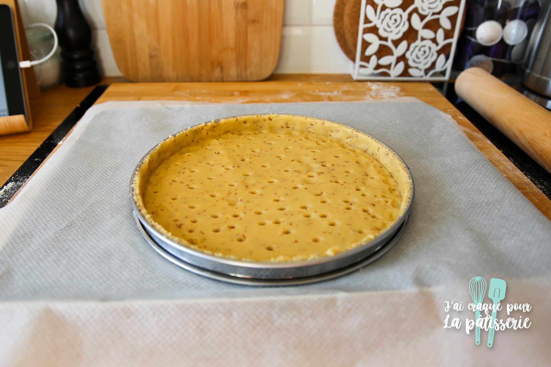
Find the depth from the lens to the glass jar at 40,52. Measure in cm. About 84.5 centimetres from the camera.
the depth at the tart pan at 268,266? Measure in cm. I'd say 42.2 centimetres.
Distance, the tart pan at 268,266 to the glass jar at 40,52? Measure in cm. Around 60.4 centimetres, point to point.
